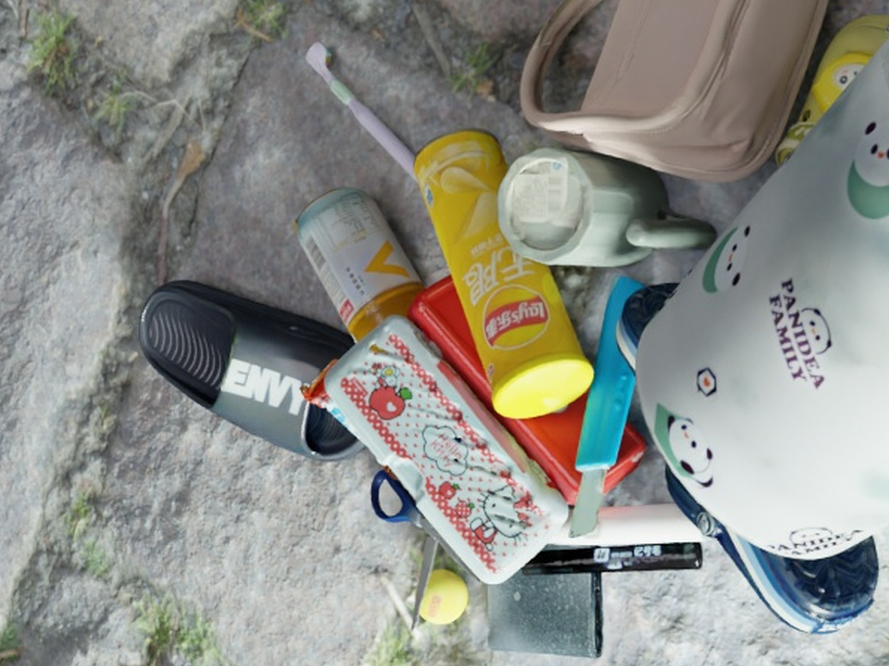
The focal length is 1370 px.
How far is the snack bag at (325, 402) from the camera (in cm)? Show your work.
Edges: (331, 362), (387, 472)
True size across the line of sight ≈ 9.6 cm
Apparent size = √((387 - 331)² + (472 - 362)²) = 123 px
Depth = focal length · true size / apparent size = 1370 · 9.6 / 123 = 106.9 cm
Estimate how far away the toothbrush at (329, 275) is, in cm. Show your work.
Edges: (300, 218), (349, 324)
True size across the line of sight ≈ 9.5 cm
Apparent size = √((349 - 300)² + (324 - 218)²) = 117 px
Depth = focal length · true size / apparent size = 1370 · 9.5 / 117 = 111.2 cm
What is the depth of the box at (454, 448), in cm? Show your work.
Edges: (347, 350), (539, 551)
True size across the line of sight ≈ 19.9 cm
Apparent size = √((539 - 347)² + (551 - 350)²) = 278 px
Depth = focal length · true size / apparent size = 1370 · 19.9 / 278 = 98.1 cm
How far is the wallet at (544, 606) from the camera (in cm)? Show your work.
Edges: (488, 611), (601, 611)
True size across the line of sight ≈ 8.4 cm
Apparent size = 601 - 488 = 113 px
Depth = focal length · true size / apparent size = 1370 · 8.4 / 113 = 101.8 cm
